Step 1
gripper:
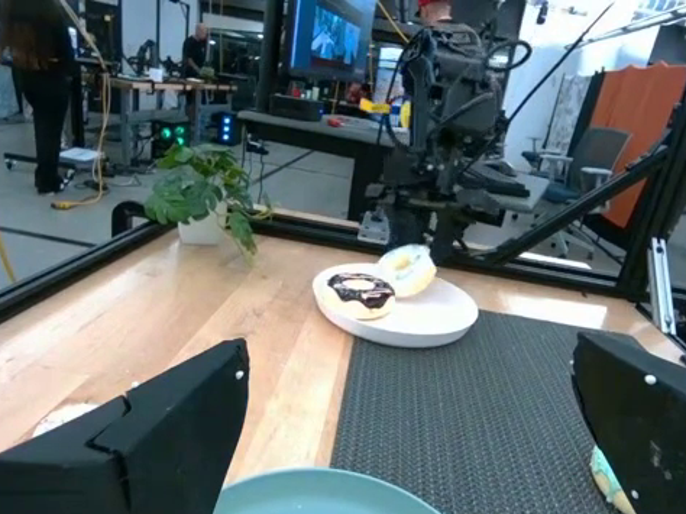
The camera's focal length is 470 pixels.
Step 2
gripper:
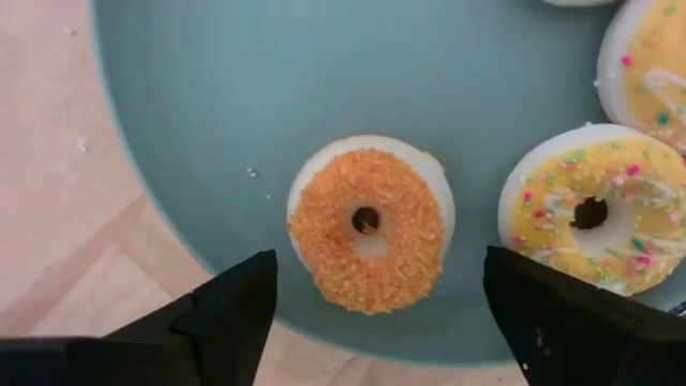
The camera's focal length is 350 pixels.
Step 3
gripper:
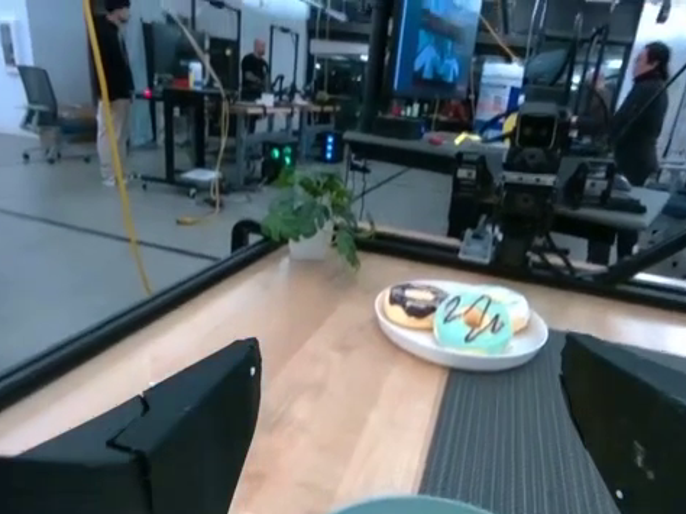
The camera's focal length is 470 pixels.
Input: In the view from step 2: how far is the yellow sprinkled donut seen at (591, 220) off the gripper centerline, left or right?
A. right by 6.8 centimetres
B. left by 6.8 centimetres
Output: A.
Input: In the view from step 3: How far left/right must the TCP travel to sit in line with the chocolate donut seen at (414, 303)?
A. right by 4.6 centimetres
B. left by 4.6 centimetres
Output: A.
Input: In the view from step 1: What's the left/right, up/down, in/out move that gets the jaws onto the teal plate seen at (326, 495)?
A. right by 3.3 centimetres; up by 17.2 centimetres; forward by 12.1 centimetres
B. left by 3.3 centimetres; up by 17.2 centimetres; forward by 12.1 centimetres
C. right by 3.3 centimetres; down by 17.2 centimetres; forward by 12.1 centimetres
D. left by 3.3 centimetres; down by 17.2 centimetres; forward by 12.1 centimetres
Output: D.
